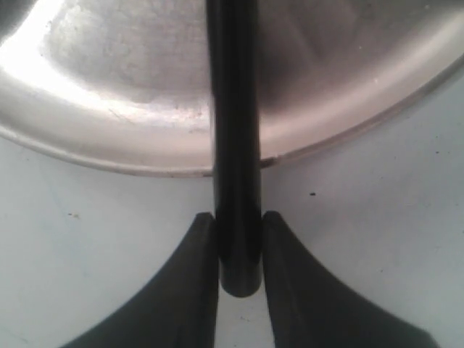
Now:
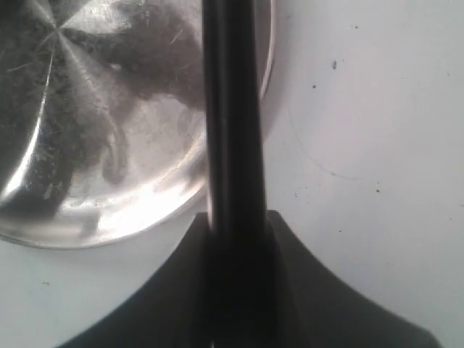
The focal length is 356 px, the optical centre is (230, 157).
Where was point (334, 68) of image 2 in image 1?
out of view
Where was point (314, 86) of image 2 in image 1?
out of view
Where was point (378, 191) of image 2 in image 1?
out of view
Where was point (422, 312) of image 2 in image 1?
out of view
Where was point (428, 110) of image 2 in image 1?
out of view
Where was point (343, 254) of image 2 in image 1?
out of view
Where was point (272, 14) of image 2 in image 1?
out of view
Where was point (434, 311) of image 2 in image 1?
out of view
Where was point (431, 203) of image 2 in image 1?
out of view
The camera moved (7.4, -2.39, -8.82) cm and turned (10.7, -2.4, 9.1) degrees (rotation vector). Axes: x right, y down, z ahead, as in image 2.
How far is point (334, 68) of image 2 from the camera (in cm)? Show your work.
Match in image 1: out of view, so can't triangulate
Depth by eye ≈ 21.8 cm
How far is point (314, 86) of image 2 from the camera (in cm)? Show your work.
Match in image 1: out of view, so can't triangulate
Depth by eye ≈ 21.9 cm
